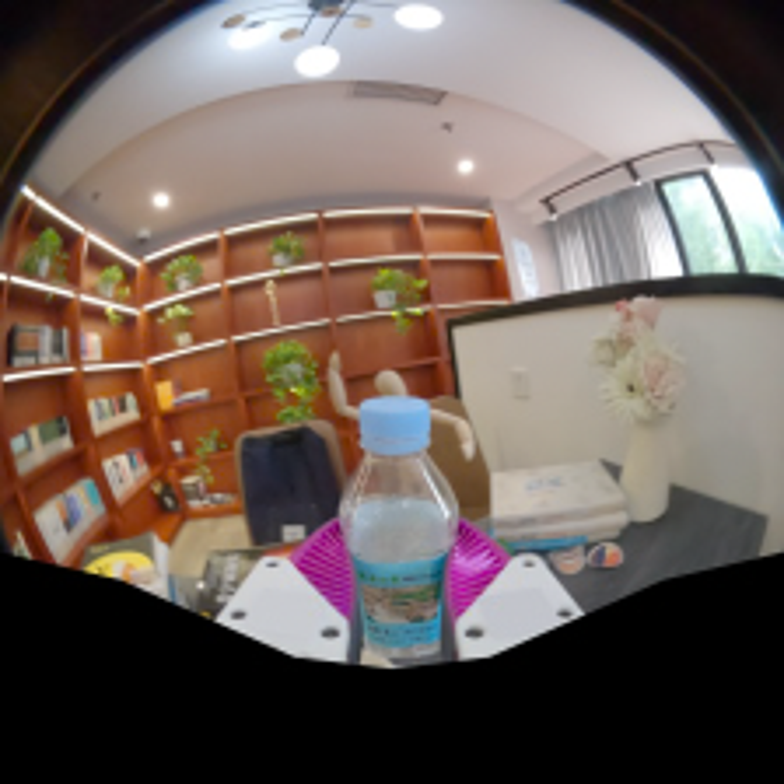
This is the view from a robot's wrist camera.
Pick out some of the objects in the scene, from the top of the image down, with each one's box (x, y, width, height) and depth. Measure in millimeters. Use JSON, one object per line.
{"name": "wooden bookshelf", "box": [0, 196, 511, 364], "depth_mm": 2055}
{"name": "green potted plant", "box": [270, 231, 34, 35], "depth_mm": 2042}
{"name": "green potted plant", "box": [161, 256, 42, 34], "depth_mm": 1832}
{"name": "green potted plant", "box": [371, 270, 56, 62], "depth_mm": 2282}
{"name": "white flower vase", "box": [374, 290, 22, 18], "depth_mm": 2245}
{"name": "green potted plant", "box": [158, 304, 34, 42], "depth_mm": 1884}
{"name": "green potted plant", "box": [262, 340, 60, 84], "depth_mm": 2077}
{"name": "yellow object", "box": [154, 382, 21, 28], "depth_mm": 1984}
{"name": "green potted plant", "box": [192, 427, 36, 59], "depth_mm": 2096}
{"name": "white book stack", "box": [490, 462, 140, 88], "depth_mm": 394}
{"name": "book", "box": [490, 462, 136, 63], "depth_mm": 413}

